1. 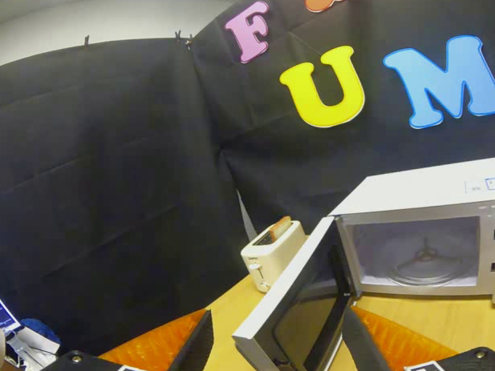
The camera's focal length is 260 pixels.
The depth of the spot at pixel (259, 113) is 109 cm.
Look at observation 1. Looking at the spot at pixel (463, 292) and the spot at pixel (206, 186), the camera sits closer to the spot at pixel (463, 292).
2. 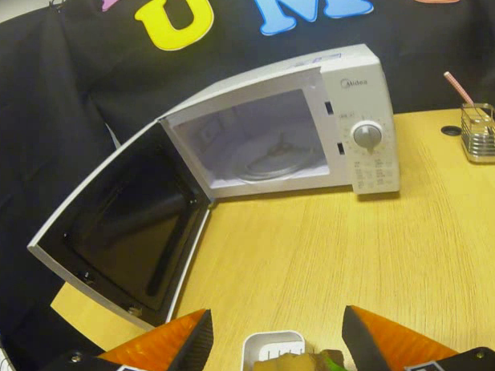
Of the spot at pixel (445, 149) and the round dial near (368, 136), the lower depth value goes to the round dial near (368, 136).
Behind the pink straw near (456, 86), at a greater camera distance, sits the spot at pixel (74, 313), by 9 cm.
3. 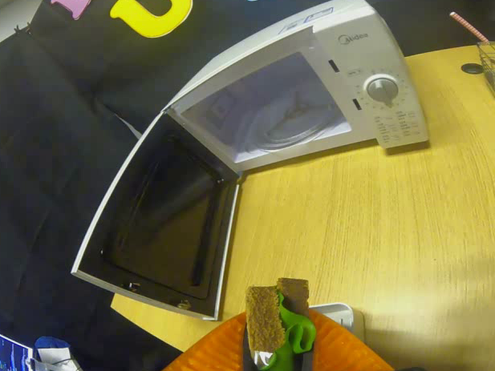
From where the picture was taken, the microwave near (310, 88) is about 40 cm away.
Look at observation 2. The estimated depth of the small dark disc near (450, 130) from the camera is 48 cm.
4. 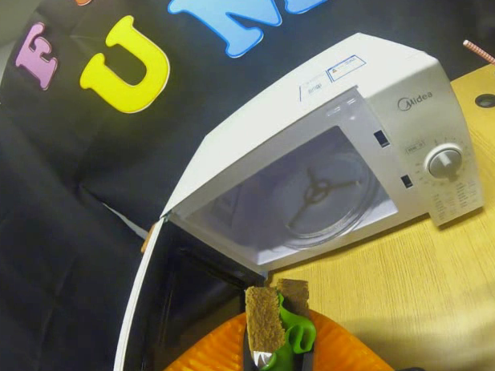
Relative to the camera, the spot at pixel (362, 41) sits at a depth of 31 cm.
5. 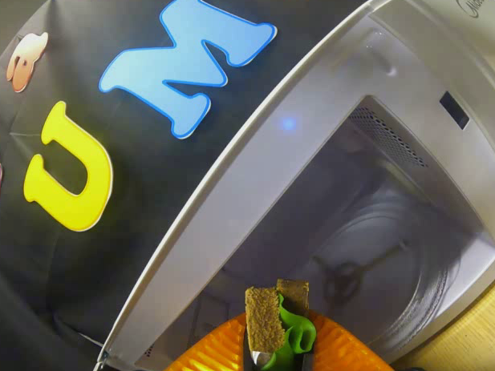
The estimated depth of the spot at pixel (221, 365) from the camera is 8 cm.
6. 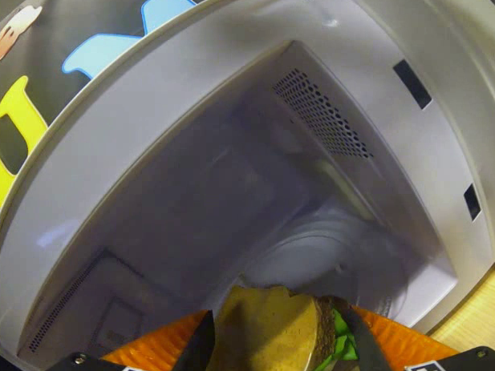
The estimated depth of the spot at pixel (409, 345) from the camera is 7 cm.
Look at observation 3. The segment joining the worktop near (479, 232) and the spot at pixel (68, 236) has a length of 119 cm.
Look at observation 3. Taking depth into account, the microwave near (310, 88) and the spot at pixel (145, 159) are 29 cm apart.
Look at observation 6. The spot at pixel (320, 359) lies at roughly 9 cm from the camera.
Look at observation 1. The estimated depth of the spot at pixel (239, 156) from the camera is 123 cm.
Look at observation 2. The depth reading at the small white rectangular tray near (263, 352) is 23 cm.
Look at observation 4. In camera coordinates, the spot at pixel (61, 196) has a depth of 88 cm.
